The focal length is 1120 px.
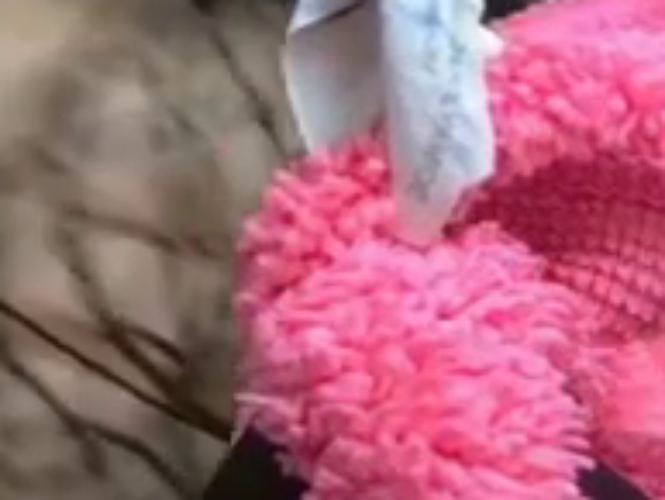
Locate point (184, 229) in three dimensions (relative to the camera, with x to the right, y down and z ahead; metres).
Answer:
(-0.048, -0.007, 0.362)

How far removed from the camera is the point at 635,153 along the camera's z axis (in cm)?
12.3

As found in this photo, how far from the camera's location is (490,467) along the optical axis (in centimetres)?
7.9

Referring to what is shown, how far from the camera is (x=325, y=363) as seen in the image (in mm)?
83

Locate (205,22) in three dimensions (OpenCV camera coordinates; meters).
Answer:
(-0.045, -0.080, 0.392)

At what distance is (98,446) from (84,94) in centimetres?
12.5

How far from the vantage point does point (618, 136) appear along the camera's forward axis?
0.400 ft

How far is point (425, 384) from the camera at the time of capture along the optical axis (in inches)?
3.24

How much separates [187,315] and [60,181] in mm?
68

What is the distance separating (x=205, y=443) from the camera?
333 mm

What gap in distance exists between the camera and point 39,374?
34.9cm

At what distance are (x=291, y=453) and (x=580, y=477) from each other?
0.82 inches

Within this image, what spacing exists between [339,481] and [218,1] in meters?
0.34

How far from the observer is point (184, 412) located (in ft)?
1.11

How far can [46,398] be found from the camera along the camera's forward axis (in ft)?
1.13

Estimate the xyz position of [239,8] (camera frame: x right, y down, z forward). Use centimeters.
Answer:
(-3.3, -8.5, 39.2)
